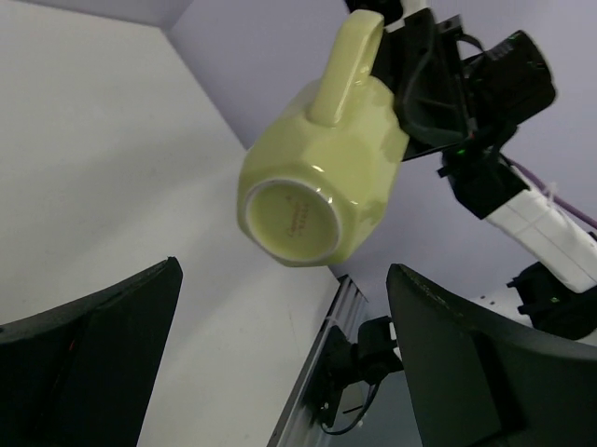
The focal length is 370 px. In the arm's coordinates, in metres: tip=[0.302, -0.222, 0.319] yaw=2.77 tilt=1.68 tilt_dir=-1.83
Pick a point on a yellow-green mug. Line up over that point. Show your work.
Yellow-green mug: at (318, 174)
Going straight down, the gripper lands at: (4, 440)
Error right in the picture ≈ -0.011 m, after correcting for the viewing angle (in raw pixels, the point is right of the landing spot)
Error up in the picture ≈ 0.027 m
Picture right, in the arm's axes = (cos(yaw), sin(yaw)) = (cos(2.77), sin(2.77)) = (-0.932, 0.363)
Picture up, in the arm's axes = (-sin(yaw), cos(yaw)) = (-0.363, -0.932)
Move = error right × picture right + error up × picture up = -0.011 × (-0.932, 0.363) + 0.027 × (-0.363, -0.932) = (0.000, -0.029) m
New position = tip + move = (0.302, -0.222) + (0.000, -0.029) = (0.302, -0.251) m
Length of the move = √(0.000² + (-0.029)²) = 0.029 m
Lined up already (within 0.02 m)? 0.029 ≥ 0.02, so no
